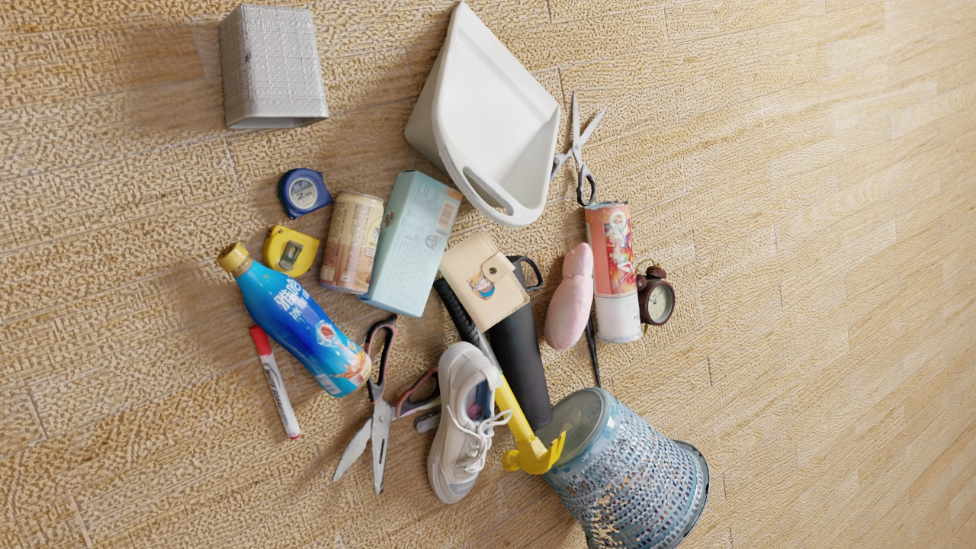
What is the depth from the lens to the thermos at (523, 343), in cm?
98.7
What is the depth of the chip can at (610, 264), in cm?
108.6
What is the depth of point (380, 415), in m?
0.877
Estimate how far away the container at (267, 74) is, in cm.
74.1
